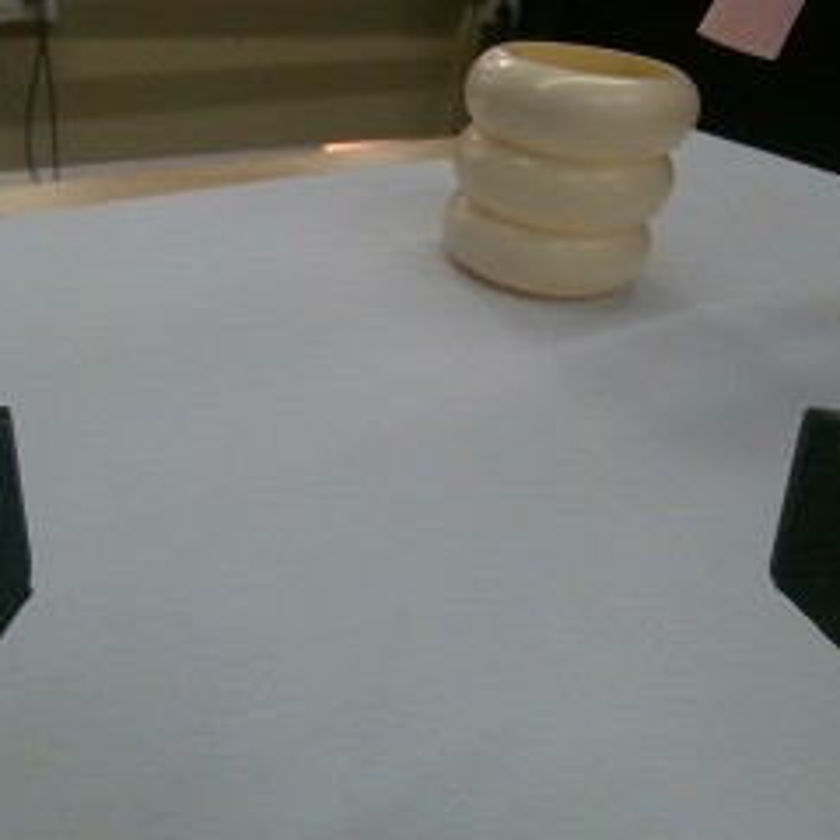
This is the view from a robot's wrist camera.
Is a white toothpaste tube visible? nope
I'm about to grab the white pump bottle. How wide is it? not in view
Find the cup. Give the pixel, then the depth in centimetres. (572, 166), 32.7 cm
